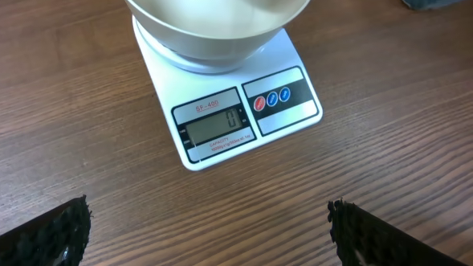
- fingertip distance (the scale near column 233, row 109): 164 millimetres
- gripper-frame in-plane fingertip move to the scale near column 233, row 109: right: 16 millimetres, then down: 28 millimetres
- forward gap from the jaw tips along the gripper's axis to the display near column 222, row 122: 152 millimetres
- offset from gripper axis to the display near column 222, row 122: right: 5 millimetres, then down: 37 millimetres
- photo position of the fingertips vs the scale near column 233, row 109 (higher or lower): lower
